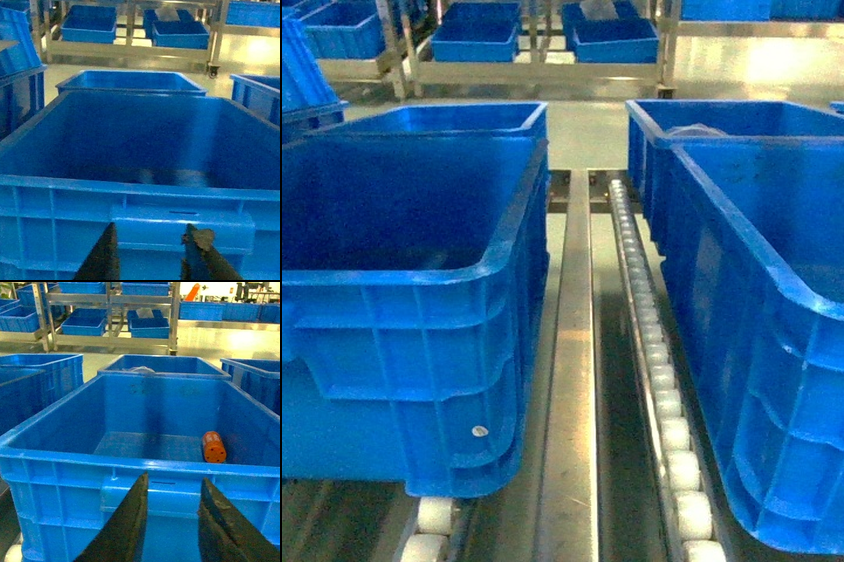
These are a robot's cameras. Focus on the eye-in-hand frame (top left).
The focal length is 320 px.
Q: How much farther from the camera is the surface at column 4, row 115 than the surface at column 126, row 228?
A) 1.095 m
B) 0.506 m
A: B
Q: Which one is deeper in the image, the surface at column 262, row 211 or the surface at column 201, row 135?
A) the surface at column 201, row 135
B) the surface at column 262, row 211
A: A
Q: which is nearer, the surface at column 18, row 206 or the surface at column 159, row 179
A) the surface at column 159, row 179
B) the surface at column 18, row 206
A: B
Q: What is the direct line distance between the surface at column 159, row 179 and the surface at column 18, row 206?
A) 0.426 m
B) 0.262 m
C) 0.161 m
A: A
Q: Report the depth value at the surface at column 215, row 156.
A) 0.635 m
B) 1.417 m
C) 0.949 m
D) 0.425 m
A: A
